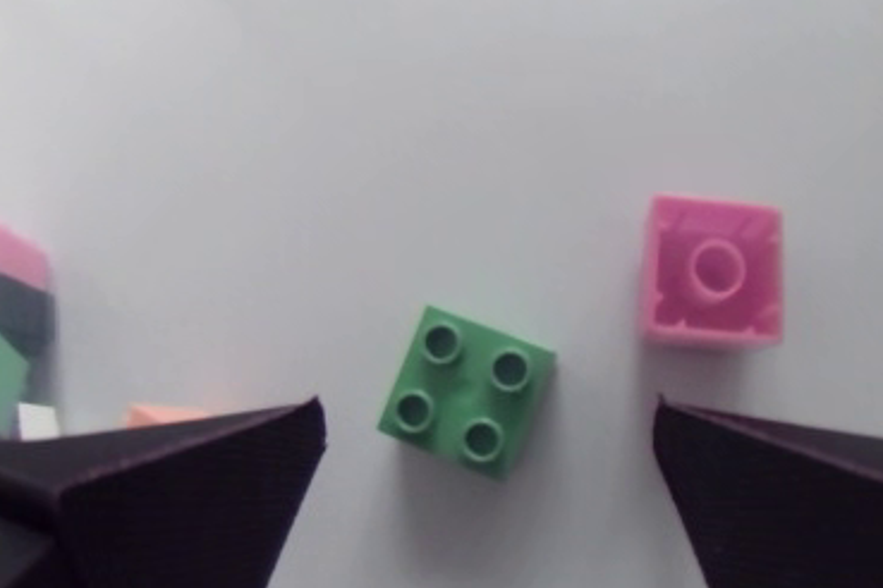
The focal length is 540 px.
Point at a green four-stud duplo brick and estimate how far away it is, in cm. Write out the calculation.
Position in the image: (467, 390)
Endpoints: (403, 365), (531, 418)
Span in the image = √((531 - 403)² + (418 - 365)²) = 139 px
Physical span ≈ 3.0 cm
Depth = focal length · physical span / span in the image = 540 · 3.0 / 139 = 11.7 cm
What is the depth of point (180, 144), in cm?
17.0
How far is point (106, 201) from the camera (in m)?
0.170
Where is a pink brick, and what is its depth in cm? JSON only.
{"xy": [714, 271], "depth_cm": 11.6}
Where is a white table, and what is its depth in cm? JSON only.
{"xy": [465, 77], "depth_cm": 15.9}
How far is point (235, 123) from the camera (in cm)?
16.8
